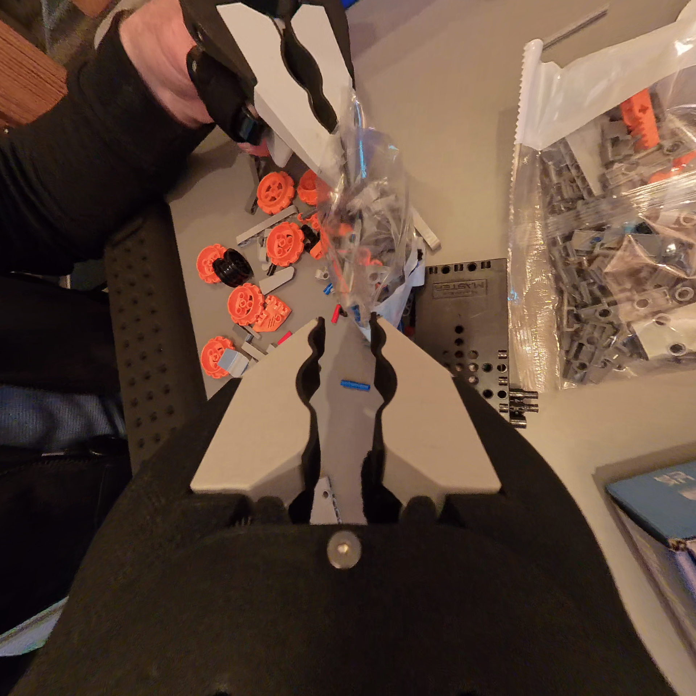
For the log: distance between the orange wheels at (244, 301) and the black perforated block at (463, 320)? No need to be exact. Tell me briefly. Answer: About 0.19m apart.
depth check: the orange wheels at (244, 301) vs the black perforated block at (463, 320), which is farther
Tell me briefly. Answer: The orange wheels, it's more distant.
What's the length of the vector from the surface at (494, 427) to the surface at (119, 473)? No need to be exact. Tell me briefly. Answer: It comes to 0.38m.
